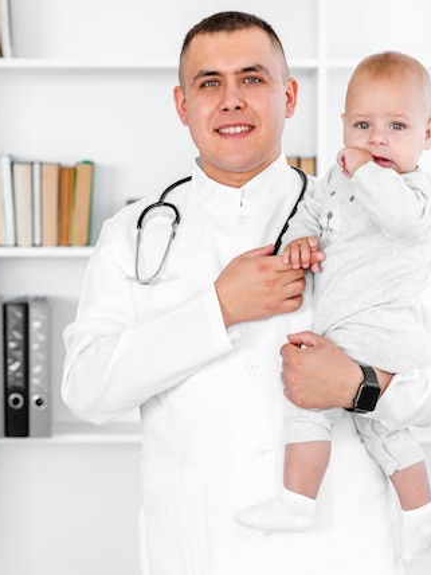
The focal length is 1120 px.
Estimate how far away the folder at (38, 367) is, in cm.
314.5
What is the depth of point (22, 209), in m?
3.209
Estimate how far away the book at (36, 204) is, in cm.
320.9
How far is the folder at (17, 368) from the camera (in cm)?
313.5
